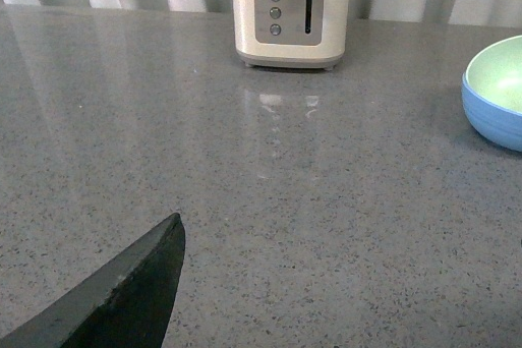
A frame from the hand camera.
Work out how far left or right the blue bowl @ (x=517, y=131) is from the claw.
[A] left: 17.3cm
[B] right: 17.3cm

[B] right: 17.3cm

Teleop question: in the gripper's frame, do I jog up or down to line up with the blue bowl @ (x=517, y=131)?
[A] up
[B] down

[B] down

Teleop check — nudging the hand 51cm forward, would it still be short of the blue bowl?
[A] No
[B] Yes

[A] No

